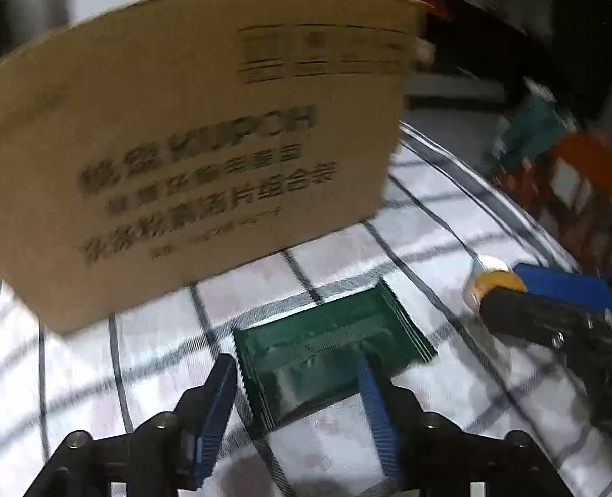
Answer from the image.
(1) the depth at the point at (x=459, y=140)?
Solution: About 1981 millimetres
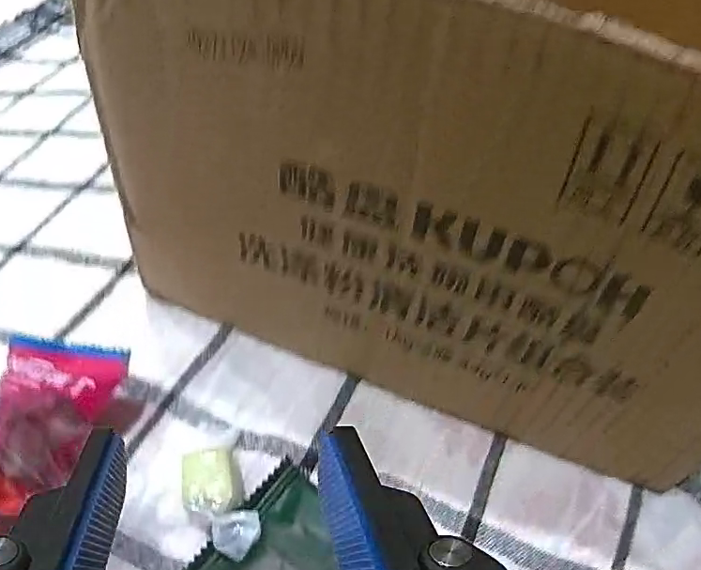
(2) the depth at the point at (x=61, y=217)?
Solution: About 263 millimetres
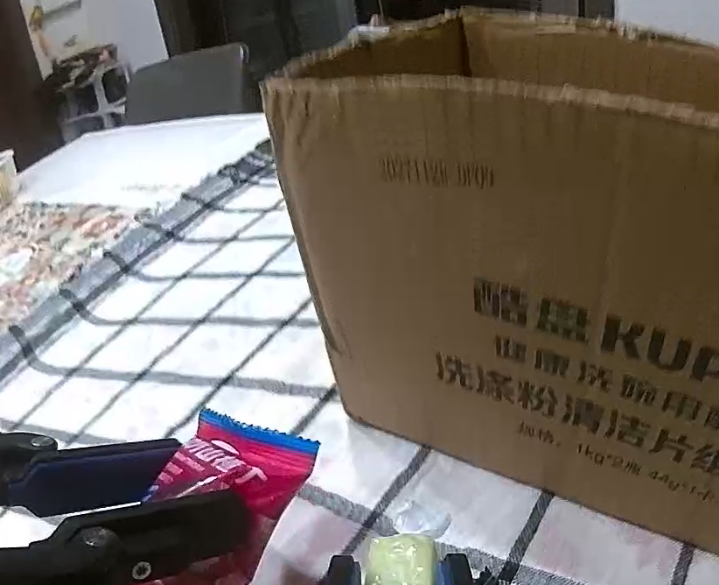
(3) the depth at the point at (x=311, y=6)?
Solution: About 1861 millimetres
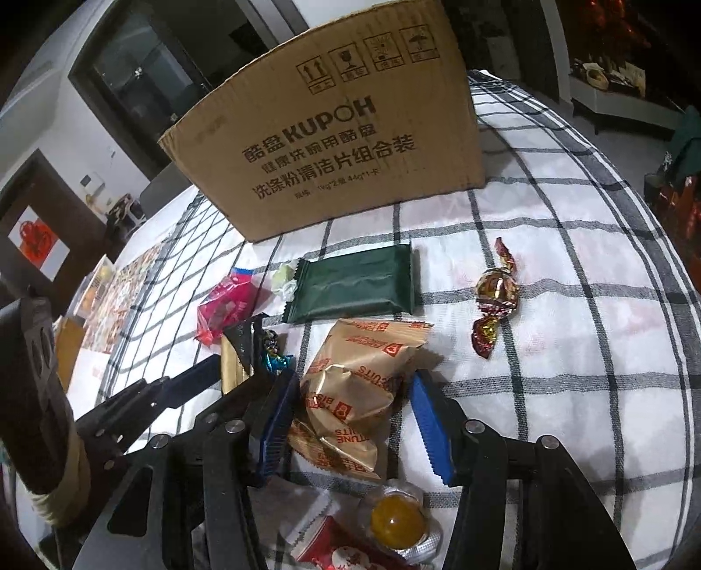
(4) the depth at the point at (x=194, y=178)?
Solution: About 186 millimetres
